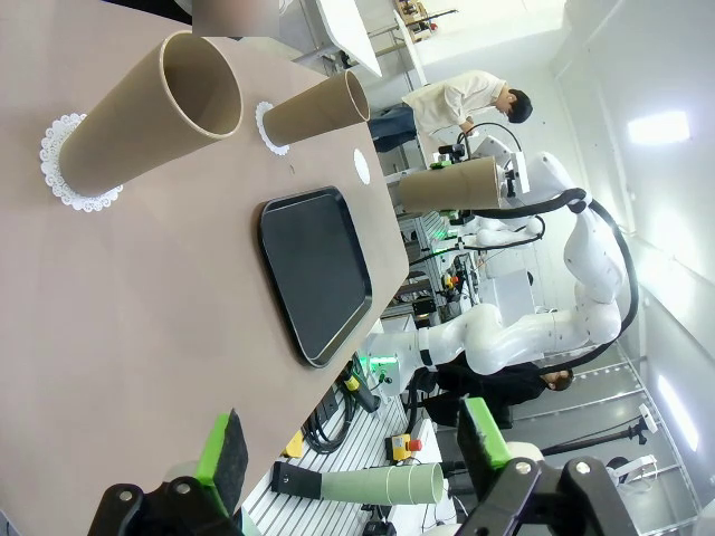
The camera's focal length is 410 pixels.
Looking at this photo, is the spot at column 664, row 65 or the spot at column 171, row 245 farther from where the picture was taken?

The spot at column 664, row 65

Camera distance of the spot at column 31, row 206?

Around 24.0 cm

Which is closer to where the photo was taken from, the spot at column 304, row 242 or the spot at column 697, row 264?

The spot at column 304, row 242

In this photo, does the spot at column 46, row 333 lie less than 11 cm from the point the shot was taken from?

No

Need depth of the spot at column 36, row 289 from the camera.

Around 23.5 cm

